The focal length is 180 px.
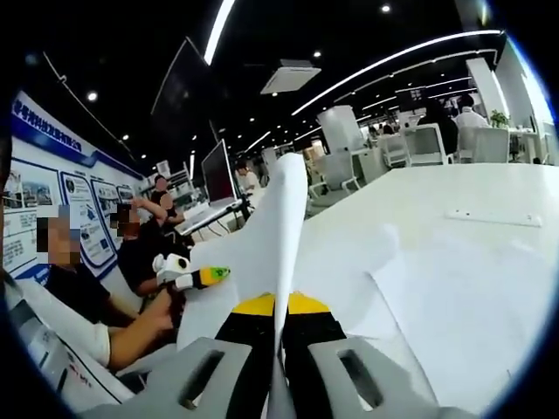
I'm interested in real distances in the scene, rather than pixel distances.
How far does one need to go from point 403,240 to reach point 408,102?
2785mm

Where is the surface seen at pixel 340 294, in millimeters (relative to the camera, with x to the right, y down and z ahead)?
(94, 128, 254)

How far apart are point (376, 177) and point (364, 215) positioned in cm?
311.1

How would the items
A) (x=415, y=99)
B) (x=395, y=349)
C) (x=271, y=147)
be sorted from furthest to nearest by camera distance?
(x=271, y=147) → (x=415, y=99) → (x=395, y=349)

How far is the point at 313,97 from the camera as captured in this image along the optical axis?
4.205m

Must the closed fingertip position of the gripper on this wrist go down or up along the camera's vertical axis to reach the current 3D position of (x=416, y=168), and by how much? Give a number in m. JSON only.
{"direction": "up", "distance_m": 0.284}

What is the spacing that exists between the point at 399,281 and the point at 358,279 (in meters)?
0.071

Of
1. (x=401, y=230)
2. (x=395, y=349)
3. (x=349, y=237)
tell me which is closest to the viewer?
(x=395, y=349)

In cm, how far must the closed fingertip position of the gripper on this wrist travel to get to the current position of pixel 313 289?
18.8

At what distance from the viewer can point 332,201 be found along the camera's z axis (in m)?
2.030

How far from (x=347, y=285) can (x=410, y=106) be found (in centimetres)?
294.8

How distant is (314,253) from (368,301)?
0.660 ft

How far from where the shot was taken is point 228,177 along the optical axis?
66.8cm

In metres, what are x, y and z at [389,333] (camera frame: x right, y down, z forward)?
(0.128, 0.141, 0.151)

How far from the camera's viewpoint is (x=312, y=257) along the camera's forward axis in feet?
1.297

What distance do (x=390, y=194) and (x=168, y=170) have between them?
4.806 metres

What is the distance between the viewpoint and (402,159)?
2748 mm

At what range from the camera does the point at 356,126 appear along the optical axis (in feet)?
20.115

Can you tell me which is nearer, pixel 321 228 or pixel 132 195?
pixel 321 228

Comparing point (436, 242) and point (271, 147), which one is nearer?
point (436, 242)

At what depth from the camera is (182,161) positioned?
179.07 inches

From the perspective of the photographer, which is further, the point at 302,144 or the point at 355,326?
the point at 302,144

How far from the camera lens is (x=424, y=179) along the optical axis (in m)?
0.571

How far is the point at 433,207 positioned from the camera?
14.09 inches

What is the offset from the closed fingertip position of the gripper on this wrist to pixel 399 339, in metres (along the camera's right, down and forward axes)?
(0.123, 0.087, 0.008)

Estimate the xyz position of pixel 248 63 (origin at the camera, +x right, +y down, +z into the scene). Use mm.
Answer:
(-516, -2452, 2259)

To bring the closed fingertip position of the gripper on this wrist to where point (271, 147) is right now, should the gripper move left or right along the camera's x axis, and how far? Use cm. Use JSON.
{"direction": "left", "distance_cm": 26.4}
